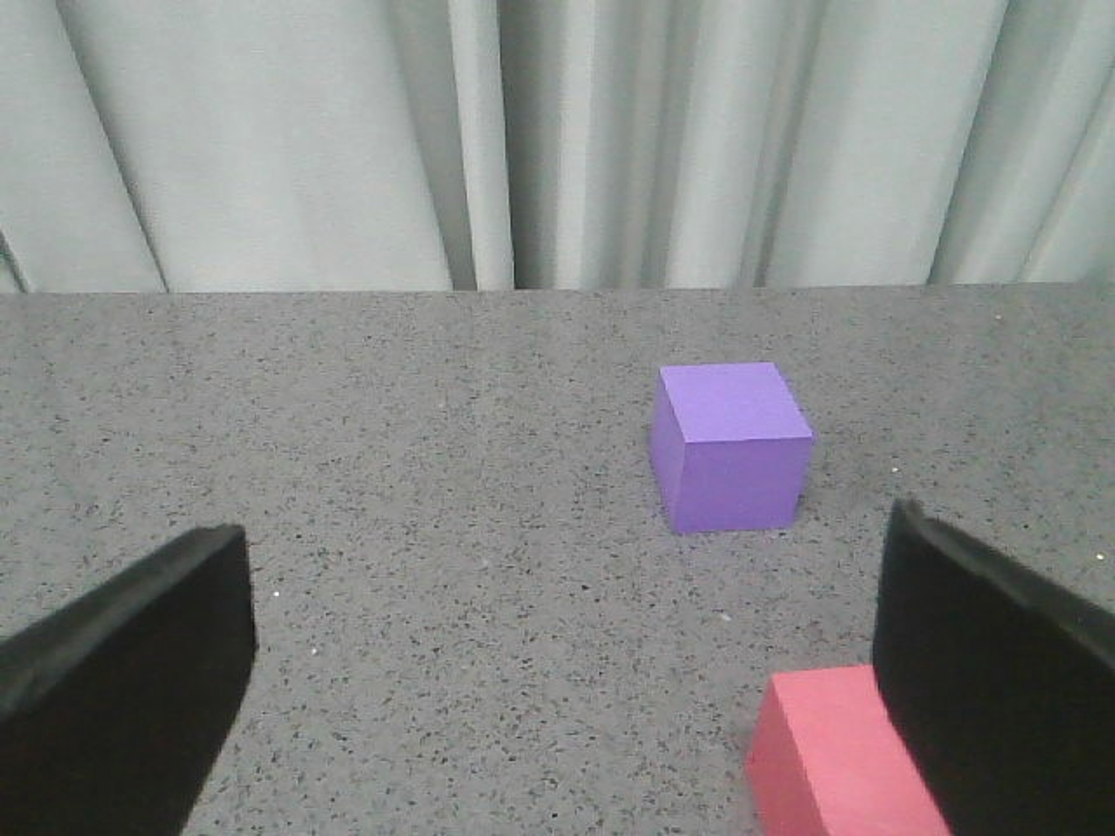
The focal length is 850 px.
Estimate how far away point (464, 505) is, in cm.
43.4
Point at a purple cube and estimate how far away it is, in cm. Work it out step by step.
Location: (729, 434)
Endpoints: (728, 365), (735, 529)
Apparent size = √((735 - 728)² + (529 - 365)²) = 164 px
True size ≈ 8.1 cm
Distance = focal length · true size / apparent size = 850 · 8.1 / 164 = 42.0 cm
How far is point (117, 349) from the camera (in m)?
0.539
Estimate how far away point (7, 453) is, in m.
0.459
